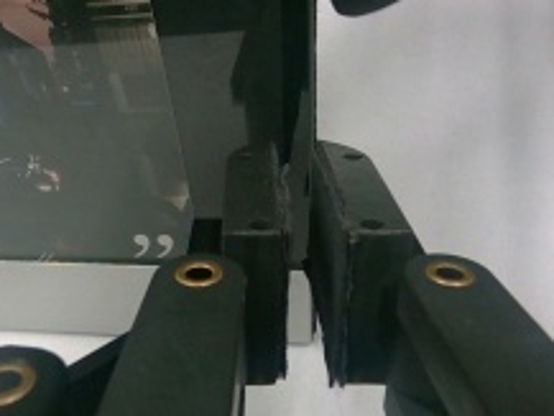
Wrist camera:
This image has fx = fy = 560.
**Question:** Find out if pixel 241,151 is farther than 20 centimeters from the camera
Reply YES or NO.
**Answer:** NO

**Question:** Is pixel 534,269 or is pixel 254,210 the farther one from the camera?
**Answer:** pixel 534,269

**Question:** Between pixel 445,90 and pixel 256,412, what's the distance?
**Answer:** roughly 12.5 centimeters

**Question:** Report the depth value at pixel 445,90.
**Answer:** roughly 19.4 centimeters

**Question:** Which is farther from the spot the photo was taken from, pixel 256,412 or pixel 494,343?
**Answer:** pixel 256,412

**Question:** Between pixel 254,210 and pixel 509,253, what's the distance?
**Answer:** roughly 10.0 centimeters

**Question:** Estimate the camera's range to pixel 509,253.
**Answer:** roughly 15.7 centimeters

